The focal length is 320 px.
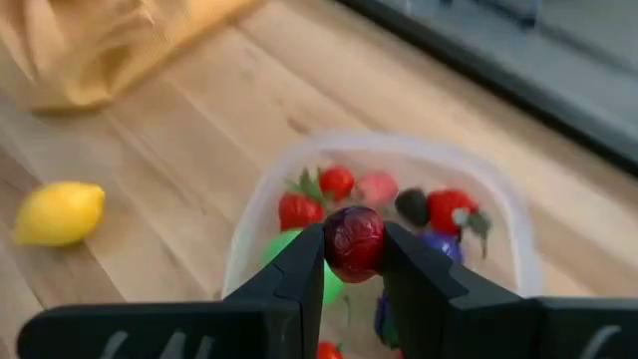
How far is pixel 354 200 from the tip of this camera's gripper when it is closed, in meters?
0.116

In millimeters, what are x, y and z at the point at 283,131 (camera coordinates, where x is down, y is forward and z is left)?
(-44, 281, 36)

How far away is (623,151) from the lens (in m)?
0.250

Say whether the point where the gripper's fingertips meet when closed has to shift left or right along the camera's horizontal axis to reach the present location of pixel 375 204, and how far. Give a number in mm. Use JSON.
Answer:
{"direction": "right", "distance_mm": 23}

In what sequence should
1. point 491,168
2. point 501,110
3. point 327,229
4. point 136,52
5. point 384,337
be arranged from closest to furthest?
point 327,229
point 384,337
point 491,168
point 501,110
point 136,52

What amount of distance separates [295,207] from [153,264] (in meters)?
0.118

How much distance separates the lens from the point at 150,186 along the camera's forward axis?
264 millimetres

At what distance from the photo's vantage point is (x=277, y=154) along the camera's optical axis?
0.271 m

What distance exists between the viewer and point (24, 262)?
9.49 inches

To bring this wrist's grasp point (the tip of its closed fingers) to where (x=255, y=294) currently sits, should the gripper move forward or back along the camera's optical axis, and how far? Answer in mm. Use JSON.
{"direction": "back", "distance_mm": 47}

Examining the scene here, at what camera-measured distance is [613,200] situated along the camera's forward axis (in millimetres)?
240

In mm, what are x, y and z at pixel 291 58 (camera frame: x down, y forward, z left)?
(-121, 318, 34)

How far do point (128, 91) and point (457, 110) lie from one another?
1.004 feet

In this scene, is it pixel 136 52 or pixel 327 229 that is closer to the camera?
pixel 327 229

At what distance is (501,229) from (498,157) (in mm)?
80

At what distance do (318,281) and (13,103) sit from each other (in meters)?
0.390

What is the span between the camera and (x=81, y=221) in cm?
23.0

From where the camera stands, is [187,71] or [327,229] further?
[187,71]

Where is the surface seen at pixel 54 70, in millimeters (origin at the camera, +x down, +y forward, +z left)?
(-95, 273, 230)

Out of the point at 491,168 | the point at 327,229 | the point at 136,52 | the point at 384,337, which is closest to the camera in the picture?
the point at 327,229

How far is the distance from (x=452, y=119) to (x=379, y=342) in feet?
0.613

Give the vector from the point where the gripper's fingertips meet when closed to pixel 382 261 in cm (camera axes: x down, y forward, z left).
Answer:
(0.5, -1.2, -0.6)

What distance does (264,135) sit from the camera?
0.280m

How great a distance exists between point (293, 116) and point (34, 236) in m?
0.209

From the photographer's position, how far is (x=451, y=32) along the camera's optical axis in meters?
0.317

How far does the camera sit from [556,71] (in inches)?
11.40

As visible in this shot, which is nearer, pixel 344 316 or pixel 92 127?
pixel 344 316
